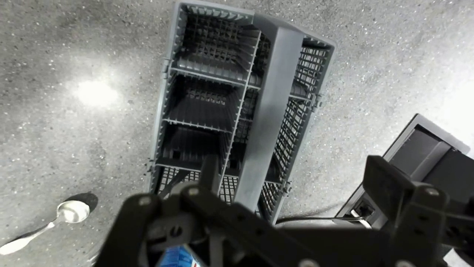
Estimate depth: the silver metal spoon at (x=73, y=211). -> The depth of the silver metal spoon at (x=73, y=211) is 0.388 m.
